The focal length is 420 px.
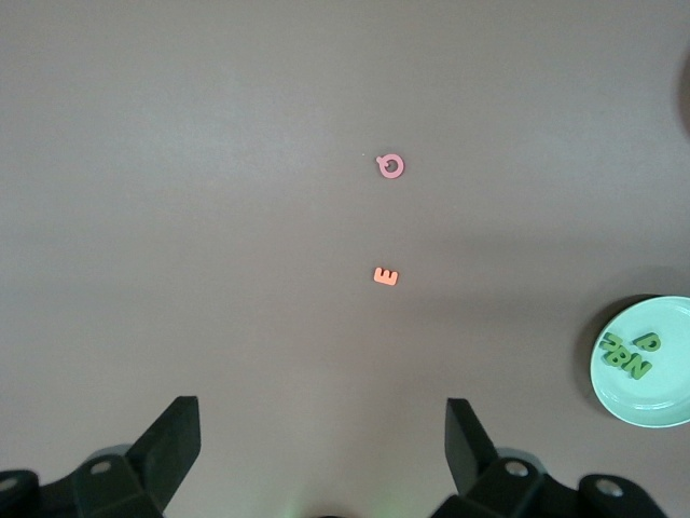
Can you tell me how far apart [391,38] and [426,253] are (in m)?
0.293

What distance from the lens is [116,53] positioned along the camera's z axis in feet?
1.877

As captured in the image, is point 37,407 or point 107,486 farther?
point 37,407

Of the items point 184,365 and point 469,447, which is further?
point 184,365

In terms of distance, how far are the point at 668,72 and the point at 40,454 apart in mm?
1108

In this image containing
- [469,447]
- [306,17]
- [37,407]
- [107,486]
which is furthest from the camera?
[37,407]

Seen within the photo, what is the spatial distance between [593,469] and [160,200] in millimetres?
782

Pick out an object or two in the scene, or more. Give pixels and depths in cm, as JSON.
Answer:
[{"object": "green plate", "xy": [658, 393], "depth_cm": 61.7}]

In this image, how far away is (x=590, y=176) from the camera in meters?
0.569

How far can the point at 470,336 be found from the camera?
2.036 feet

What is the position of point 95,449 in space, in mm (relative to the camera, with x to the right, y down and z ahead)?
(-423, 311, 693)

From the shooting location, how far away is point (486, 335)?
0.619 meters

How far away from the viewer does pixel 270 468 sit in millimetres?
681

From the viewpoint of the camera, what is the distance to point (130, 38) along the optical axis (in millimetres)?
568

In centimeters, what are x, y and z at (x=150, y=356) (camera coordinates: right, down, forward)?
(-31.2, 14.7, 65.5)

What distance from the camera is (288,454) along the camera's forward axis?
675mm

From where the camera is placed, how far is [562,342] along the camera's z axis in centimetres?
61.5

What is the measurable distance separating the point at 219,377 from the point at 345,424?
212 millimetres
